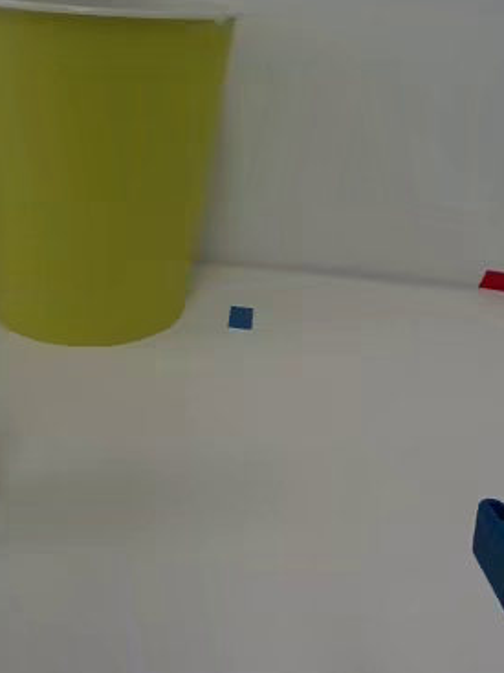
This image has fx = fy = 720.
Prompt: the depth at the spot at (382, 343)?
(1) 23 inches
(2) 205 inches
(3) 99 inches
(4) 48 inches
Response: 1

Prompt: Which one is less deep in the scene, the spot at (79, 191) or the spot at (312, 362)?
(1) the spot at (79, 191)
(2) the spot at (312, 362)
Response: 1

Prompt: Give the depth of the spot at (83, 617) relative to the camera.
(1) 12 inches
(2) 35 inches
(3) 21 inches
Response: 1

